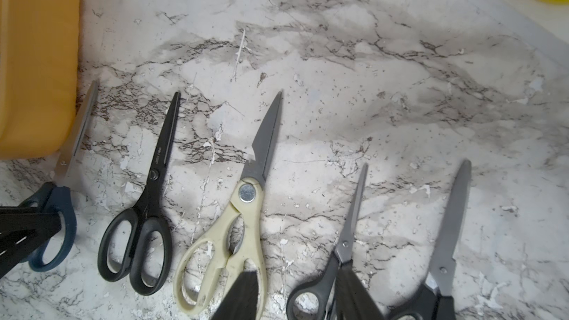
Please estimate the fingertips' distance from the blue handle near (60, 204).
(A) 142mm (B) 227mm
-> (B) 227mm
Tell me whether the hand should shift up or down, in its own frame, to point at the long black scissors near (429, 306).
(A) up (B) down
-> (B) down
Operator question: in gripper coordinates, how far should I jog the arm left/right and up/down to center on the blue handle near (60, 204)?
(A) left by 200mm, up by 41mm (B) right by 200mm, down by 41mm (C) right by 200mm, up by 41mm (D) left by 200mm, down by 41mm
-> (D) left by 200mm, down by 41mm
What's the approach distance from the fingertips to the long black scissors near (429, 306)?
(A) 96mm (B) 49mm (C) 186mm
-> (B) 49mm
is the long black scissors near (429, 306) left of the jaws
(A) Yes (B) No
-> (B) No
